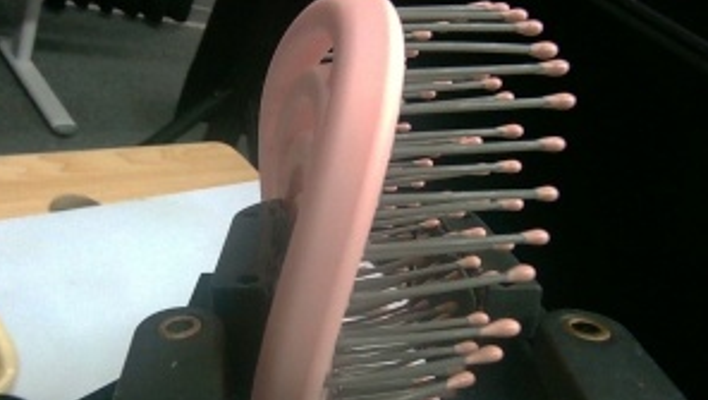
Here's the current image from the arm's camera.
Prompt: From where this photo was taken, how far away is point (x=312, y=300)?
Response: 6.1 centimeters

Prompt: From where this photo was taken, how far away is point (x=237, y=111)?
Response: 150.9 centimeters

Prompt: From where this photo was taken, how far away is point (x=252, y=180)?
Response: 58.2 centimeters

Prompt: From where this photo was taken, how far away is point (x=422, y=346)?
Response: 7.9 centimeters

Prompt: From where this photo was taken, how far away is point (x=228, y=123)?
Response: 153.7 centimeters

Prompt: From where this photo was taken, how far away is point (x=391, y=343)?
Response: 7.9 centimeters

